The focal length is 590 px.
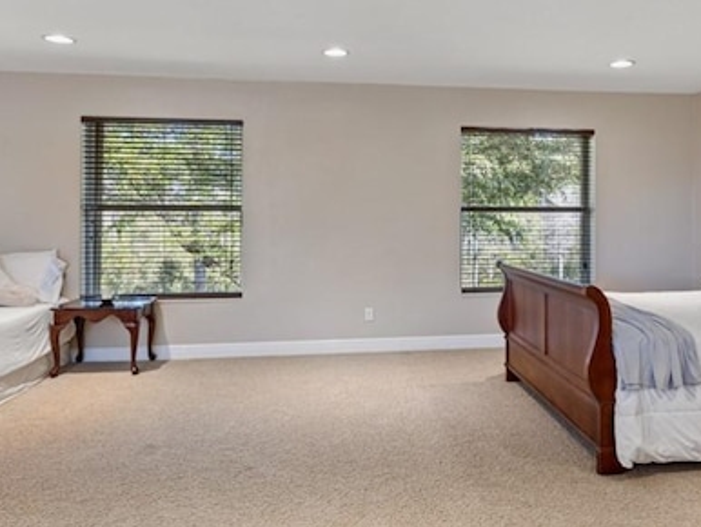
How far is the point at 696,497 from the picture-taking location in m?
2.61

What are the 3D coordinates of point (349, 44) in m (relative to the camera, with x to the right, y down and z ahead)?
(0.00, -1.53, 4.04)

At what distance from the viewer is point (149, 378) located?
489 centimetres

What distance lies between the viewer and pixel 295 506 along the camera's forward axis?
9.05 feet

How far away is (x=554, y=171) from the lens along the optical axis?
5492 mm

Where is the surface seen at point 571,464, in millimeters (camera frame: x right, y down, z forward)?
(1134, 1019, 3004)

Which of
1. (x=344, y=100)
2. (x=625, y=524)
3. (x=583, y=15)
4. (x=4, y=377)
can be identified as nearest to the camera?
(x=625, y=524)

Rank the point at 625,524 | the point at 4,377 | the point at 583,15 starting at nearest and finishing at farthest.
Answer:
the point at 625,524, the point at 583,15, the point at 4,377

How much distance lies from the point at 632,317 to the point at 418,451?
1.36 meters

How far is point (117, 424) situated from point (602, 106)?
4.78 meters

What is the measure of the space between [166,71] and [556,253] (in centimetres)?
387

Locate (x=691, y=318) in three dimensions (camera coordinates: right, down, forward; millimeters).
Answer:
(1968, 321, 3251)

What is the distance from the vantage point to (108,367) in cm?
524

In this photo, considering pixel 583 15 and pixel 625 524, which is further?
pixel 583 15

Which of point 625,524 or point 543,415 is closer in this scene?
point 625,524

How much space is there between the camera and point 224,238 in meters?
5.42

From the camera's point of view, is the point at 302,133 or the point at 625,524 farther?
the point at 302,133

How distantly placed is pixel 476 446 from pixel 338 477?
2.62ft

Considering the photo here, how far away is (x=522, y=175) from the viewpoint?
547 centimetres

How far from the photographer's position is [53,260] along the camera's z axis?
523 cm

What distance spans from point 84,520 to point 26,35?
122 inches

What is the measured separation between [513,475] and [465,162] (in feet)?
10.5

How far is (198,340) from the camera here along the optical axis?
17.9 ft
